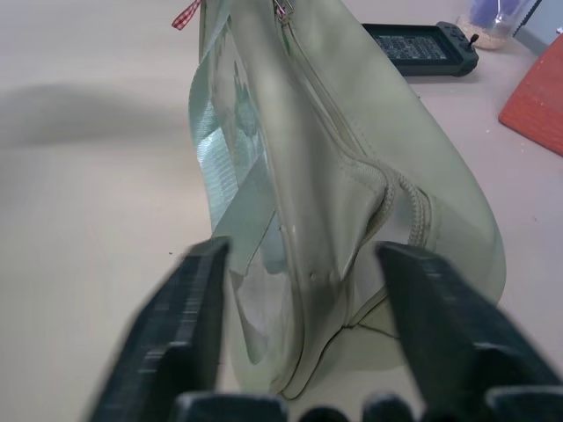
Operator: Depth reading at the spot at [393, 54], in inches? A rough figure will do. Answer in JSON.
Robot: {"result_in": 17}
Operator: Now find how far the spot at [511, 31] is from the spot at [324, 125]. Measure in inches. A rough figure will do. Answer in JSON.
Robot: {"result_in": 23}
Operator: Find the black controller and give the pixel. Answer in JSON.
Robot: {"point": [422, 47]}
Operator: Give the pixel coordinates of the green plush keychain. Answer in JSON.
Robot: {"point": null}
